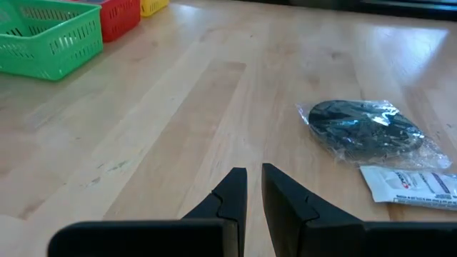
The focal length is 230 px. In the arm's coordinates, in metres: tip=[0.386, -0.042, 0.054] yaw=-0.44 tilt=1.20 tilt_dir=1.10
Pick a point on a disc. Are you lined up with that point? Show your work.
Disc: at (360, 128)
Spot straight below the gripper: (240, 232)
Offset right in the picture ≈ 0.107 m
Offset up in the picture ≈ 0.085 m
Picture right, in the arm's axes = (cos(yaw), sin(yaw)) = (cos(-0.44), sin(-0.44)) = (0.905, -0.426)
Picture up, in the arm's axes = (-sin(yaw), cos(yaw)) = (0.426, 0.905)
Move = offset right × picture right + offset up × picture up = 0.107 × (0.905, -0.426) + 0.085 × (0.426, 0.905) = (0.133, 0.031) m
New position = tip + move = (0.386, -0.042) + (0.133, 0.031) = (0.519, -0.011) m
Length of the move = √(0.133² + 0.031²) = 0.137 m
Lined up (within 0.02 m)? 0.137 ≥ 0.02, so no
